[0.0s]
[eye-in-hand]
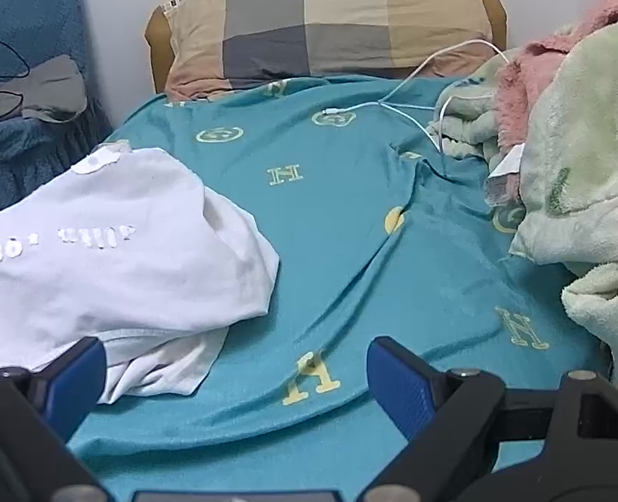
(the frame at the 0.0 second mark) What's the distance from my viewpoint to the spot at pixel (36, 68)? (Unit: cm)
122.8 centimetres
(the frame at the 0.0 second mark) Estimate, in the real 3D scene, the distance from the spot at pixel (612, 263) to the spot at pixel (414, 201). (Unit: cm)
31.6 centimetres
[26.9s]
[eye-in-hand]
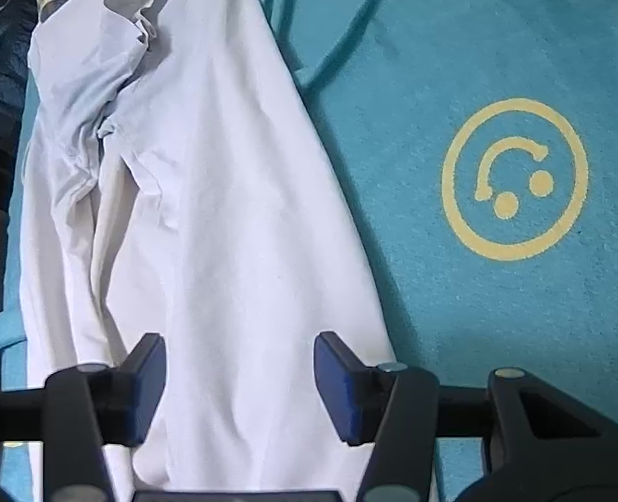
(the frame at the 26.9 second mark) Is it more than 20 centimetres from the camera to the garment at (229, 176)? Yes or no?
Yes
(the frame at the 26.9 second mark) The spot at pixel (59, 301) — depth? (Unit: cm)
37.3 centimetres
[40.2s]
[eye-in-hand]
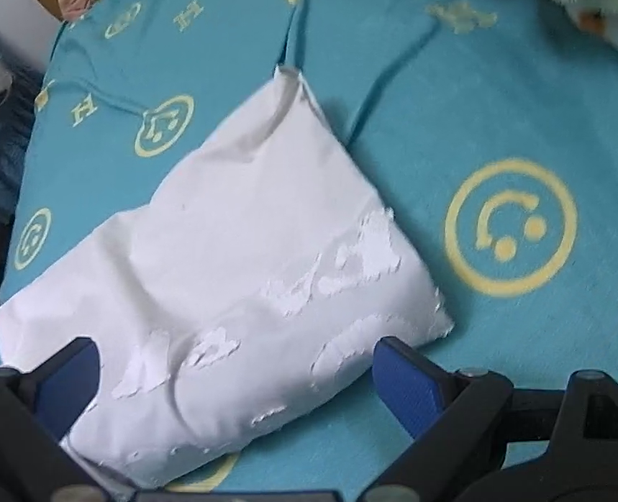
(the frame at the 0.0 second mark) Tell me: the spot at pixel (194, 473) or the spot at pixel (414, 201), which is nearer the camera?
The spot at pixel (194, 473)
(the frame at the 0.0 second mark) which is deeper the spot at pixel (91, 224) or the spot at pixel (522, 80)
The spot at pixel (522, 80)
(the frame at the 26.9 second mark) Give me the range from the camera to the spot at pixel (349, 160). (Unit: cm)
28.5 centimetres
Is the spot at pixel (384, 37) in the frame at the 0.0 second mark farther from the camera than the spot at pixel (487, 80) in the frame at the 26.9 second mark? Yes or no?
Yes
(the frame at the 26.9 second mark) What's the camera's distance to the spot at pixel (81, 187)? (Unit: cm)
38.6 centimetres
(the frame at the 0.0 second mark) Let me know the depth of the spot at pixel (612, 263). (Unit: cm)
31.4 centimetres
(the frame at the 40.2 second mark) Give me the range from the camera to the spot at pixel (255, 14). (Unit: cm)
50.9 centimetres
